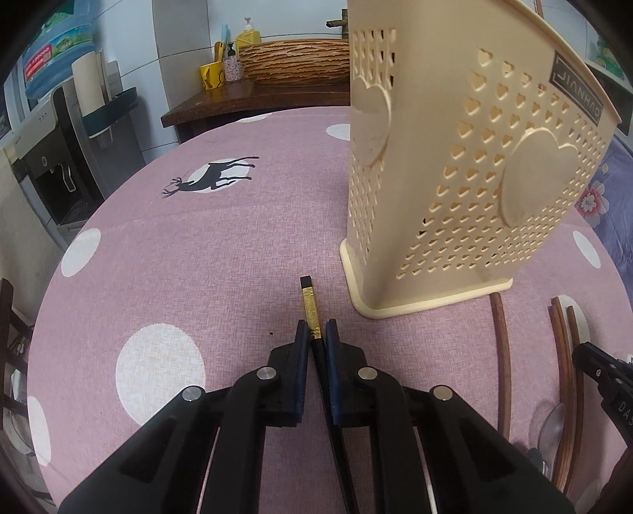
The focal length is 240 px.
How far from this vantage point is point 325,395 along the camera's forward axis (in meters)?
0.108

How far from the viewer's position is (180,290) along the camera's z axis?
147 millimetres

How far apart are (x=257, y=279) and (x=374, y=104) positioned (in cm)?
12.1

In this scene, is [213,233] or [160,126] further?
[160,126]

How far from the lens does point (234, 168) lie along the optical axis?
0.787 ft

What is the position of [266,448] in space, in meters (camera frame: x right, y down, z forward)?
(-0.025, 0.089, 0.091)

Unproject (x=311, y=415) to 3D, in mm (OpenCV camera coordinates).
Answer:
(-3, 74, 103)

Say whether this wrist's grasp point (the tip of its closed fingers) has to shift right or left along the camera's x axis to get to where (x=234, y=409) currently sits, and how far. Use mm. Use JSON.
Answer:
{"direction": "left", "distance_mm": 23}

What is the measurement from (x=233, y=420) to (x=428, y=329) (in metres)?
0.117

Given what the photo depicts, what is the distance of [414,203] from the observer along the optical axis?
7.0cm

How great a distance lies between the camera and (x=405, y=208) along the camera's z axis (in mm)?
73

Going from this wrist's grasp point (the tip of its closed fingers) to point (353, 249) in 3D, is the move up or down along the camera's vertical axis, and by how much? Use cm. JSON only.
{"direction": "up", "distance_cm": 4.4}

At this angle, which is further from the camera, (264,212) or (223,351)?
(264,212)

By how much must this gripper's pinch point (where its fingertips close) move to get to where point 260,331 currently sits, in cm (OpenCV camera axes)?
(-3.1, 0.3, 0.0)

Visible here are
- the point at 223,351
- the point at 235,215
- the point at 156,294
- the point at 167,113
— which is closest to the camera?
the point at 223,351

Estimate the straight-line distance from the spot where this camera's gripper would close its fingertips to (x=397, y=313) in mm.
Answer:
47

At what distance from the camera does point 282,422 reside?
64mm

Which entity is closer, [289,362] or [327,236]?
[289,362]

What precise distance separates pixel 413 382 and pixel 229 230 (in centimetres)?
16.5

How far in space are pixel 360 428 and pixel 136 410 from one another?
5.06 inches

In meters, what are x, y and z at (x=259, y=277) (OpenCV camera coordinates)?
(-0.037, 0.008, 0.153)

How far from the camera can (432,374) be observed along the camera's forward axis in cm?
11.3

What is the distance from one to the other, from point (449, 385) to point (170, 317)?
0.567ft

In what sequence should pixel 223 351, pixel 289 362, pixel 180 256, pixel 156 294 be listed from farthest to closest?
pixel 180 256
pixel 156 294
pixel 223 351
pixel 289 362

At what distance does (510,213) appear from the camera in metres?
0.076

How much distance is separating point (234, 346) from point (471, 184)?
134 mm

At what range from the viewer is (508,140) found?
1.91 inches
